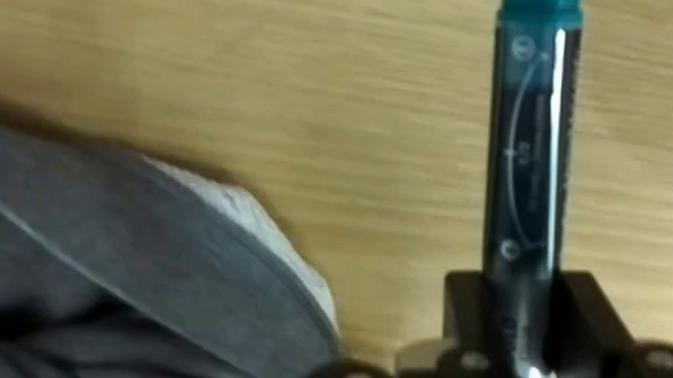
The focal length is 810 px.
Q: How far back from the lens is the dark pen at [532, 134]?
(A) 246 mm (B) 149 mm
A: (B)
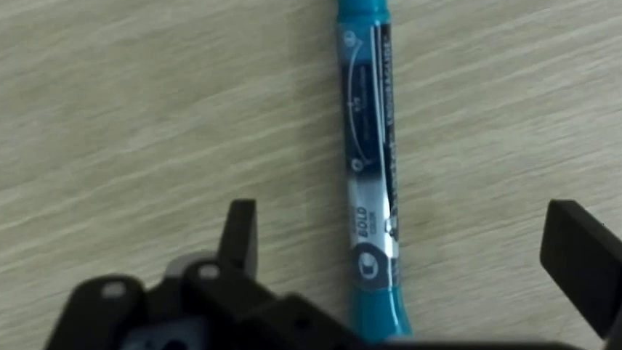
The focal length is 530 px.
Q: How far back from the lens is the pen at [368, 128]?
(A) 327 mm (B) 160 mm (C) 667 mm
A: (B)
